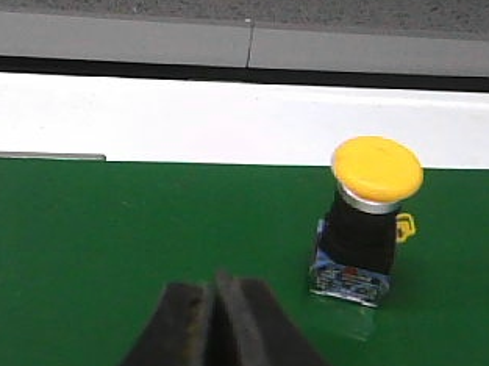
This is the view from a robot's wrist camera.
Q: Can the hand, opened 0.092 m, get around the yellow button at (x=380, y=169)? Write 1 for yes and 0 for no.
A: 1
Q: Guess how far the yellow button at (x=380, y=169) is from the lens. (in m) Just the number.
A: 0.324
